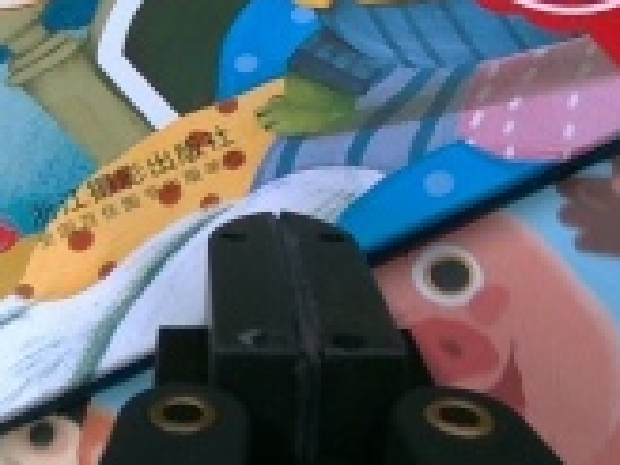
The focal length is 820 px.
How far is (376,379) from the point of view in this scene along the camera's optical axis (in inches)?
2.82

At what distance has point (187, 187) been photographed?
0.102 metres

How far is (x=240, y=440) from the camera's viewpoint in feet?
0.202

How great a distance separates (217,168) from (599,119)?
0.050 m

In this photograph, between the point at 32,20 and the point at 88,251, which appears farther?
the point at 32,20

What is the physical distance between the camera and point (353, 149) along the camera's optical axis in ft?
0.345

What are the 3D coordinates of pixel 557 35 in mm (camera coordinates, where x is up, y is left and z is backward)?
(27, -33, -117)

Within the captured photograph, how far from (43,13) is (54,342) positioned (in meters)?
0.058

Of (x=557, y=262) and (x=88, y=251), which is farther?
(x=557, y=262)

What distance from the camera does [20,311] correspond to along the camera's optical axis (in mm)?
93

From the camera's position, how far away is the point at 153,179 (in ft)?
0.338

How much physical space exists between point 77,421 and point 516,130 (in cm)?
6.4

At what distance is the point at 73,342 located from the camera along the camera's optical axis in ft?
0.301

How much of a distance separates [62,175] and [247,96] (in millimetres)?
27

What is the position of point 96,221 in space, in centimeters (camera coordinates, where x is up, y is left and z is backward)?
(0.1, 2.7, -9.9)

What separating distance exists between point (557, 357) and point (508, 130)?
3.1 centimetres

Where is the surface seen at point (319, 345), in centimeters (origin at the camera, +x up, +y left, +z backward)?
(-1.0, -0.1, -7.2)

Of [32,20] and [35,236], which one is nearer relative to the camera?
[35,236]

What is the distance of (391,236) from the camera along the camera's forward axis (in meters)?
0.102

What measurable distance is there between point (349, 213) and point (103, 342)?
1.30 inches

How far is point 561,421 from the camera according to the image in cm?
11.0
